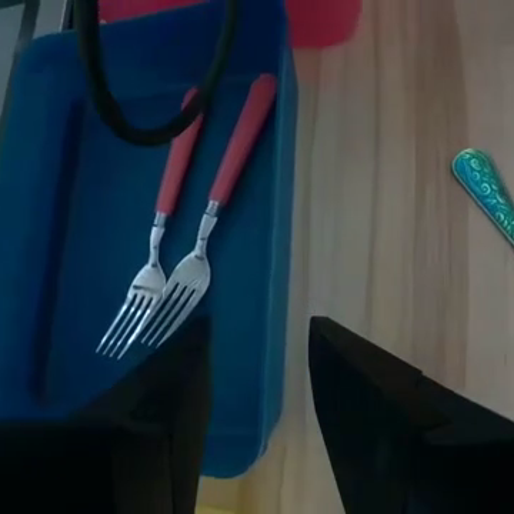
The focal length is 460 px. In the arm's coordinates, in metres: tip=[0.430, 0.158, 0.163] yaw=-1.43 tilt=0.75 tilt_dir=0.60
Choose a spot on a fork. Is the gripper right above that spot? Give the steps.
Fork: pixel (147, 286)
Going straight down, the gripper lands at: (362, 379)
Error right in the image ≈ -0.131 m
Error up in the image ≈ 0.062 m
Image right, in the arm's axes = (cos(yaw), sin(yaw)) = (cos(-1.43), sin(-1.43)) = (0.140, -0.990)
Image up, in the arm's axes = (-sin(yaw), cos(yaw)) = (0.990, 0.140)
Move = error right · image right + error up · image up = -0.131 · (0.140, -0.990) + 0.062 · (0.990, 0.140) = (0.043, 0.138) m
Target = tip + move = (0.430, 0.158) + (0.043, 0.138) = (0.473, 0.296) m
Distance to move = √(0.043² + 0.138²) = 0.145 m
Lined up (within 0.02 m)? 0.145 ≥ 0.02, so no
